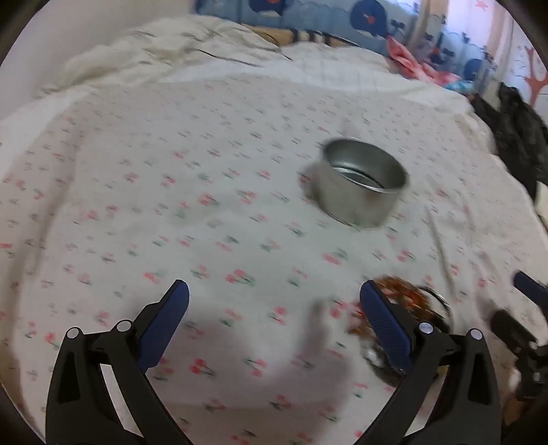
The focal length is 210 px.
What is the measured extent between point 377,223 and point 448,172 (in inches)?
9.43

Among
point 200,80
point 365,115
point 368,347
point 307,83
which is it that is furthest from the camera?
point 307,83

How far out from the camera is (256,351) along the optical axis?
0.126 m

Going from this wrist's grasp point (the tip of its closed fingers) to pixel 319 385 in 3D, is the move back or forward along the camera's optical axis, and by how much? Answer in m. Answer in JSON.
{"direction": "back", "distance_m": 0.022}

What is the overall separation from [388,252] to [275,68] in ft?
1.755

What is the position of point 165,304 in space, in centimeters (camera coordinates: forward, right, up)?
(8.1, -4.8, -3.6)

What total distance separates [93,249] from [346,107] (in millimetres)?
463

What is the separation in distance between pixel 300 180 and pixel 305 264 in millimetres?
104

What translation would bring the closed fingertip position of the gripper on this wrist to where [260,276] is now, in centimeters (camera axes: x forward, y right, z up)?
(3.0, -0.9, -0.6)

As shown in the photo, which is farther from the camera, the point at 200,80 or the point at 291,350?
the point at 200,80

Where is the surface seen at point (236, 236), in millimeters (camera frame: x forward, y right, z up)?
(176, -30, -11)

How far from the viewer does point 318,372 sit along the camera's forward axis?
11.7 centimetres

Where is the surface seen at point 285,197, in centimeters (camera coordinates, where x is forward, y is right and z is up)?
(21.0, 1.3, 2.6)

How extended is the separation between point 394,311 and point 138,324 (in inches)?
4.31

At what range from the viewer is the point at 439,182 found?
0.241 meters

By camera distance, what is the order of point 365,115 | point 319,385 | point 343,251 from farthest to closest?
1. point 365,115
2. point 343,251
3. point 319,385

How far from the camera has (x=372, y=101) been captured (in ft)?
1.300

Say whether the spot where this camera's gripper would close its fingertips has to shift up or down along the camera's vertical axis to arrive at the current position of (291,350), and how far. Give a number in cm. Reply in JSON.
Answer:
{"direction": "down", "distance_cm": 5.4}

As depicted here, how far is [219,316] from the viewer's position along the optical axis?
0.459ft

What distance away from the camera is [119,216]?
0.587ft

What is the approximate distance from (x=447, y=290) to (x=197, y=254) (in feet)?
0.827

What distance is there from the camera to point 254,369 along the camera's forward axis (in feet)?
0.378

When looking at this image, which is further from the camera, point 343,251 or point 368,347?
point 343,251

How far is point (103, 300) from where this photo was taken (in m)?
0.128

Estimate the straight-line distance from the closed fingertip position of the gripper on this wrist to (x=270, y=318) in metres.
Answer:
0.037

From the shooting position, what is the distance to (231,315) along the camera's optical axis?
14.2 centimetres

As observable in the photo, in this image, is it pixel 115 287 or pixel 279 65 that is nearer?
pixel 115 287
